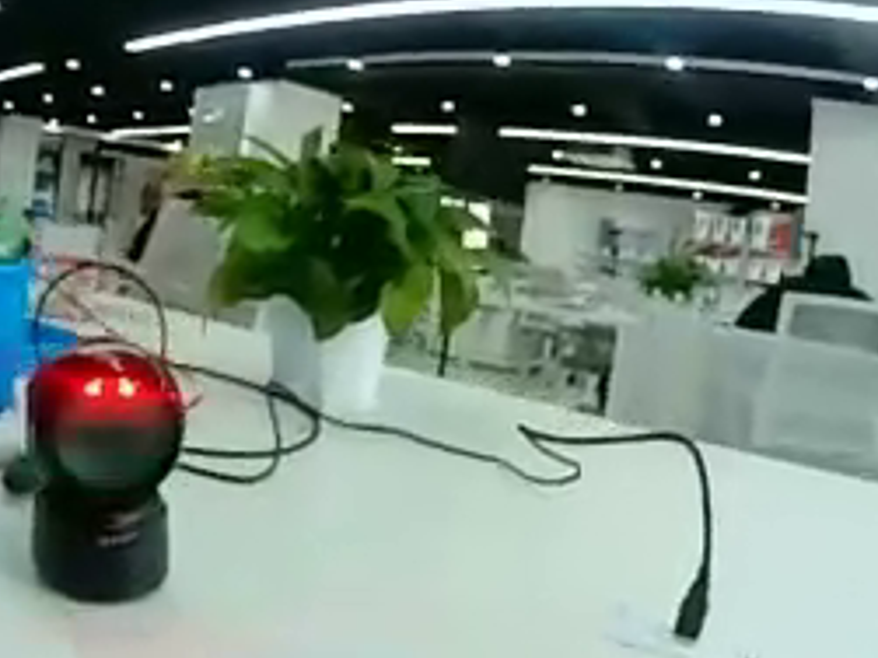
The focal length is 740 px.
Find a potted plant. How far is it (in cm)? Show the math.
Location: (344, 239)
Edges: (262, 305), (411, 172)
Size in the image = sqrt((411 - 262)^2 + (305 - 172)^2) = 200 px
Physical size: about 22.4 cm
Distance from the camera = focal length * physical size / size in the image = 740 * 22.4 / 200 = 82.9 cm
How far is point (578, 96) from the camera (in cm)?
499.0
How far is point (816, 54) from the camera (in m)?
4.06
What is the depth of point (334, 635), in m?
0.38
